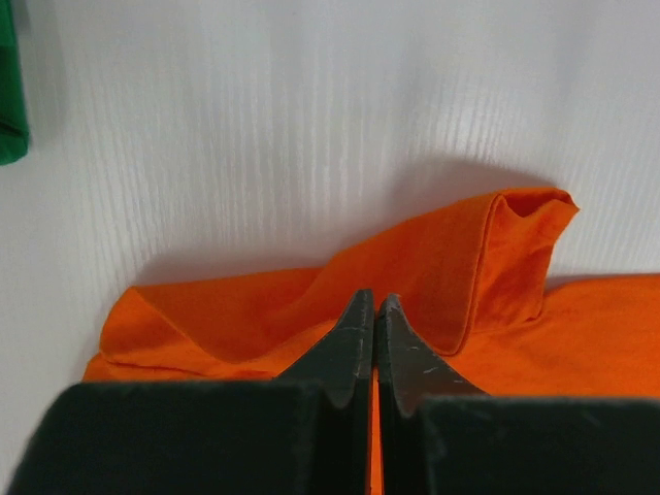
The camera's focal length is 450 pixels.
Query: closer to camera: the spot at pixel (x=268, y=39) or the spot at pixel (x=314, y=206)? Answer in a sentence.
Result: Of the spot at pixel (x=314, y=206) and the spot at pixel (x=268, y=39), the one nearer the lens is the spot at pixel (x=268, y=39).
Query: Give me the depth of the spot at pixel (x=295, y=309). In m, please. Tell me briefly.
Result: The depth of the spot at pixel (x=295, y=309) is 0.195 meters.
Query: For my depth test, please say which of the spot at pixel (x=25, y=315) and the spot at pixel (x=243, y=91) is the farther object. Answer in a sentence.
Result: Between the spot at pixel (x=25, y=315) and the spot at pixel (x=243, y=91), the one lying at greater depth is the spot at pixel (x=25, y=315).
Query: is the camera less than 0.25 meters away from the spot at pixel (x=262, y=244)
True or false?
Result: true
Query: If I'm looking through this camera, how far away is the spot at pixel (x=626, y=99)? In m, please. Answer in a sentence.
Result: The spot at pixel (x=626, y=99) is at a depth of 0.185 meters.
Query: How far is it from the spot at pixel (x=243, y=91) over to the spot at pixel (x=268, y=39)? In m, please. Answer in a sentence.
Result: A straight line from the spot at pixel (x=243, y=91) to the spot at pixel (x=268, y=39) would be 0.021 meters long.
